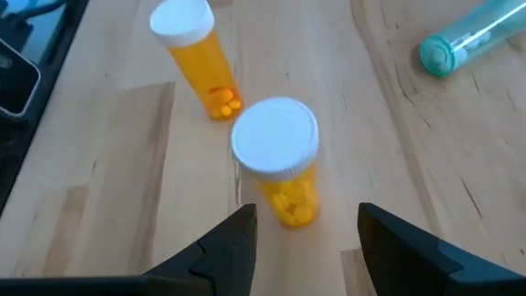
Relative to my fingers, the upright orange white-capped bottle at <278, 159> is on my left.
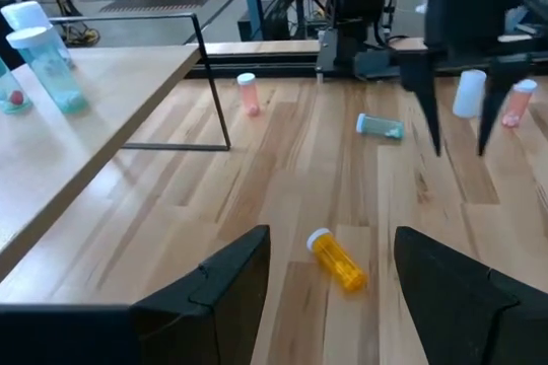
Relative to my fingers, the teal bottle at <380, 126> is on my right.
